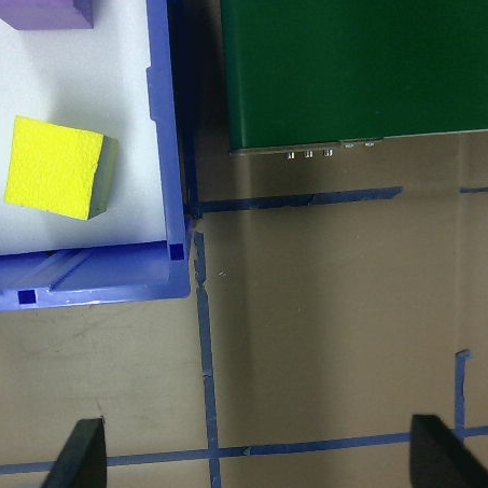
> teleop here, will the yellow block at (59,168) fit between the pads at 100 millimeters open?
yes
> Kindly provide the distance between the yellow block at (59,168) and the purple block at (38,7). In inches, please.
4.2 inches
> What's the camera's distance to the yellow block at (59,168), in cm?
34.2 centimeters
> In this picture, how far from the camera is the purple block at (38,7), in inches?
13.0 inches
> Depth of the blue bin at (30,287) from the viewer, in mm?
308 millimeters
